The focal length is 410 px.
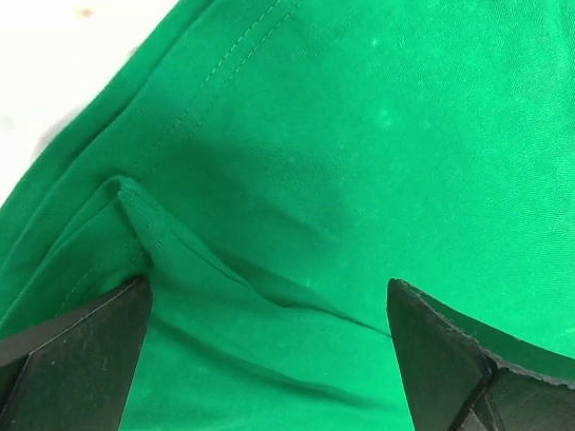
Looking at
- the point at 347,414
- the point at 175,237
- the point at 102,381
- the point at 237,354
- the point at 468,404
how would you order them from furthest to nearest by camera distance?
the point at 347,414 → the point at 237,354 → the point at 175,237 → the point at 102,381 → the point at 468,404

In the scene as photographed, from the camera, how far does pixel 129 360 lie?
12.8 cm

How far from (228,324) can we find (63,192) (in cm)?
7.8

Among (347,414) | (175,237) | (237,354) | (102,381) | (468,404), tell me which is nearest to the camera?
(468,404)

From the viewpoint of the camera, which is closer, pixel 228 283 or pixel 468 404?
pixel 468 404

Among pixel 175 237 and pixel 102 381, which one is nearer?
pixel 102 381

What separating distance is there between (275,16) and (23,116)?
8.1 cm

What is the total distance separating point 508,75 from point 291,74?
0.101m

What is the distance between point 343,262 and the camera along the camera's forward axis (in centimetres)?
17.6

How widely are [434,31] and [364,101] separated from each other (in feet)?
0.123

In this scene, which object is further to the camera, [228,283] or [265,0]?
[228,283]

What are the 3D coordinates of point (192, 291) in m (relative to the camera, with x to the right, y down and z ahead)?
(-0.035, 0.028, 0.152)

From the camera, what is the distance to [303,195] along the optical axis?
0.156 metres

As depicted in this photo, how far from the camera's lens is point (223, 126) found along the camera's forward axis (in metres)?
0.136

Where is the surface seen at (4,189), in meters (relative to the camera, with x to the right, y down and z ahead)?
(-0.085, -0.008, 0.122)

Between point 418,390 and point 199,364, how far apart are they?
90mm

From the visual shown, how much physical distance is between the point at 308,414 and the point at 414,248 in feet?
0.322

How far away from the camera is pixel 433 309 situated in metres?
0.108

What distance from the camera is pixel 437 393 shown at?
0.099 m

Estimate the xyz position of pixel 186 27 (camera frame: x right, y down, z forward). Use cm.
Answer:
(-3.0, -5.6, 12.3)

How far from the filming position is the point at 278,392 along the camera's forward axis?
0.189 metres

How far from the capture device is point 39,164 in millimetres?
121

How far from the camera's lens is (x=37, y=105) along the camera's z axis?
0.117m
